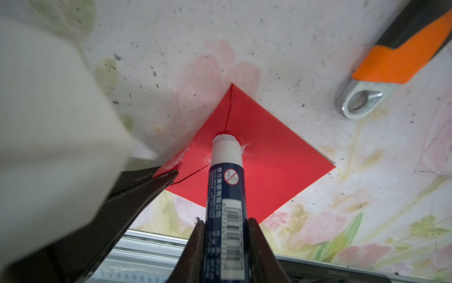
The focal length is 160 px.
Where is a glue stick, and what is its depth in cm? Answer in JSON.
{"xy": [225, 265], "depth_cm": 6.7}
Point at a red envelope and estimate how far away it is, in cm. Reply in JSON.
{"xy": [283, 165], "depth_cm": 13.6}
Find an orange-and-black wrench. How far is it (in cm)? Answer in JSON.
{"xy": [383, 69], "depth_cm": 8.7}
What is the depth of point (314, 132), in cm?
12.1
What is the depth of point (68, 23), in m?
0.088
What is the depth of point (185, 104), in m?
0.110
